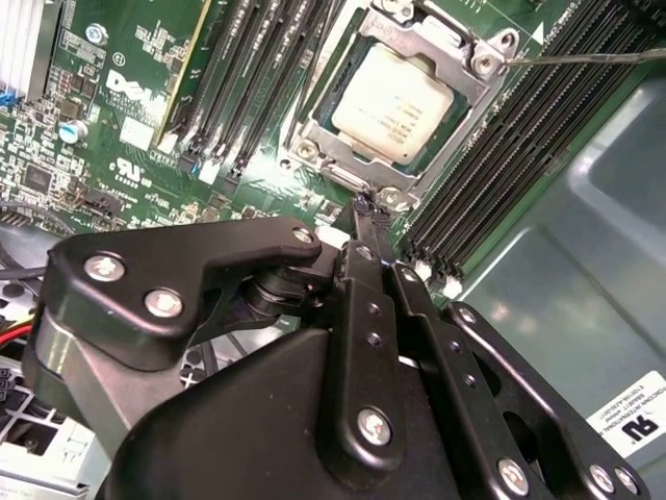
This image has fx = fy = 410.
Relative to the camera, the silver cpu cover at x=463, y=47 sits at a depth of 17.0 cm.
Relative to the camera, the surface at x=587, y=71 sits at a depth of 17.6 cm.
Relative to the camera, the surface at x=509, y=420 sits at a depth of 10.3 cm.
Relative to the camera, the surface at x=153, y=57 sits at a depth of 17.2 cm.
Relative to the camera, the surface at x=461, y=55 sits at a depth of 16.7 cm.
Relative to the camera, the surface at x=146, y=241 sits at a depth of 8.1 cm.
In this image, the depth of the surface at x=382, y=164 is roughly 19.0 cm.
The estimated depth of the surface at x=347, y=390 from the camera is 6.7 cm.
